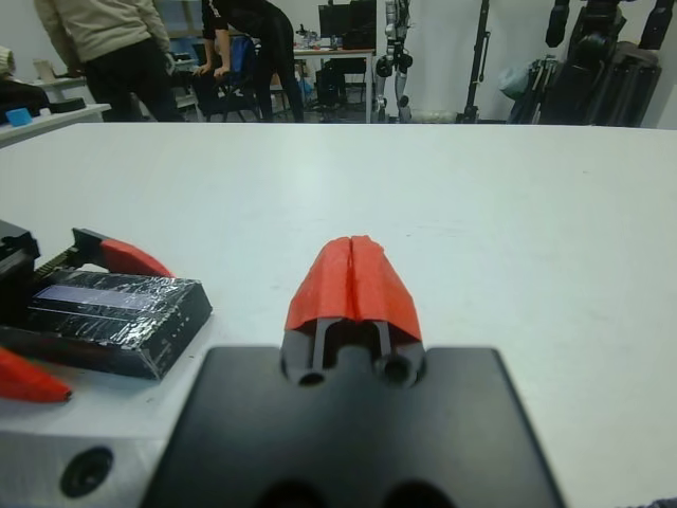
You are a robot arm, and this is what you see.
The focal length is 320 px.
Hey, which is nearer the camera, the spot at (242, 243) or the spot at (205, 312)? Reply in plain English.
The spot at (205, 312) sits closer.
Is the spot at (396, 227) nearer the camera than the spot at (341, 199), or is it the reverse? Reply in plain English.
The spot at (396, 227) is nearer the lens.
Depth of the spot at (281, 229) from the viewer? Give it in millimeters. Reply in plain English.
301 millimetres from the camera.
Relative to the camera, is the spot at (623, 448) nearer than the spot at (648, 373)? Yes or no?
Yes.
